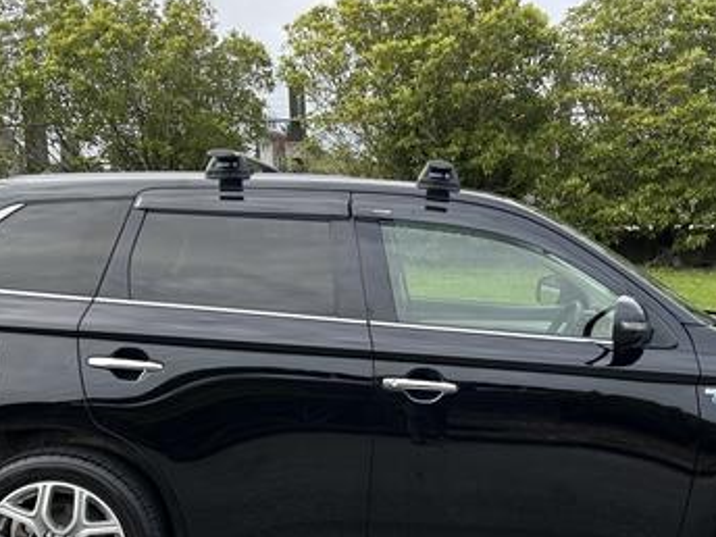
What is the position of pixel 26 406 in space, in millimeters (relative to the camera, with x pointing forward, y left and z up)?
(3520, 1253, -529)

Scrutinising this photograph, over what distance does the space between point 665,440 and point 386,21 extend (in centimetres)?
1590

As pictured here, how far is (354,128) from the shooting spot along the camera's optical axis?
1857cm

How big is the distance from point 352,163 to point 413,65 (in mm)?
2421

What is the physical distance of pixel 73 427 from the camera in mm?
3524

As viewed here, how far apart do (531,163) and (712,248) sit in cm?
404

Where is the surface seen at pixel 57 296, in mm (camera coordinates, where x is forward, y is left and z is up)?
(3660, 1168, -116)

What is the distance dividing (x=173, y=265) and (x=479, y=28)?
14710mm

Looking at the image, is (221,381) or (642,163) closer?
(221,381)

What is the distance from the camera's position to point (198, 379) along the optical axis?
3480 millimetres

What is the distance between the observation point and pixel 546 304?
3743 mm

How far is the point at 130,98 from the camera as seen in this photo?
18.2 meters

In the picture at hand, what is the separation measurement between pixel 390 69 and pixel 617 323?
14963mm

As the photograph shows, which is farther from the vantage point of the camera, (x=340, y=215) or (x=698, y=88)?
(x=698, y=88)

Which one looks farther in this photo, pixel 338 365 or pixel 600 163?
pixel 600 163

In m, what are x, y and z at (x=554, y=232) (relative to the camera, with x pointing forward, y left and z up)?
(3.64, -0.79, 0.15)

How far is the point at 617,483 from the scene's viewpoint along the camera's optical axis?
335 cm

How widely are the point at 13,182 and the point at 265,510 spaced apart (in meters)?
1.76

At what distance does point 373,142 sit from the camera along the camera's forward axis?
1841 cm

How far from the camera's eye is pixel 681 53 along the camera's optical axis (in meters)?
16.7

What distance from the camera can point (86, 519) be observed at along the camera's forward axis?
3522mm
